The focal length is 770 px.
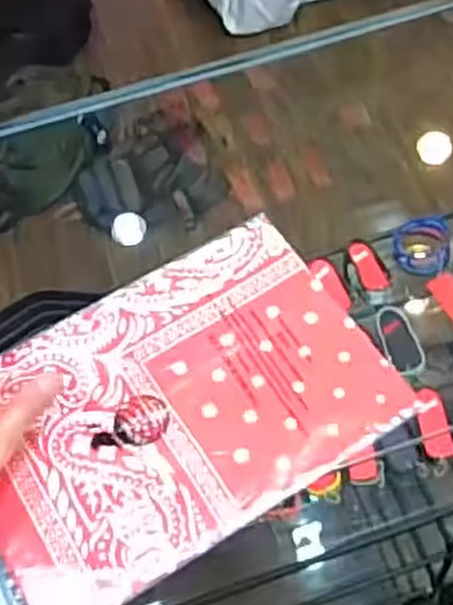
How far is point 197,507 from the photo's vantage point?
47.9 centimetres

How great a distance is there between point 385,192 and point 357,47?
0.42 metres

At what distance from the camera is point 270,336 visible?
0.54 m

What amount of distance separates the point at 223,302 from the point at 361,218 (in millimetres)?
1670

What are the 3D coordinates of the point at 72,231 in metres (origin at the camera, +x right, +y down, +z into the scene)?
(-0.423, -0.196, 2.138)

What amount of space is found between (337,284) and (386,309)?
0.222 ft

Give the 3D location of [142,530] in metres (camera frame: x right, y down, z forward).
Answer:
(-0.051, 0.140, 0.475)

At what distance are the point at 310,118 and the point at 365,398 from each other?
5.868 feet

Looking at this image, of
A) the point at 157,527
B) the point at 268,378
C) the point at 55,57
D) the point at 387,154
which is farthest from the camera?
the point at 55,57

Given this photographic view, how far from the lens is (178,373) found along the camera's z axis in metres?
0.53

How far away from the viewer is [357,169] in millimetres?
2167

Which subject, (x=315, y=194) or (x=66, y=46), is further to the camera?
(x=66, y=46)

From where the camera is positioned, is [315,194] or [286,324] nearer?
[286,324]

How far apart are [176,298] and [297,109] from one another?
5.678ft

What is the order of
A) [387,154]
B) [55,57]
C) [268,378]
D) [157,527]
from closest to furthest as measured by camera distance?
[157,527], [268,378], [387,154], [55,57]

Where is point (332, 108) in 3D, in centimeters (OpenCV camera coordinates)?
(30.4, -55.3, 218.3)

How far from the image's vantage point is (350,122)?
7.119 feet

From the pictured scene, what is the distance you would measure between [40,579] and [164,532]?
0.257 ft

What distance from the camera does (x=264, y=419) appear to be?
505mm

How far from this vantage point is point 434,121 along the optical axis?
220.9 cm

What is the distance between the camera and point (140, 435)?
509 millimetres

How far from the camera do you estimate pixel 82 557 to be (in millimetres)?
469

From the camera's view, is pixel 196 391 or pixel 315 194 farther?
pixel 315 194
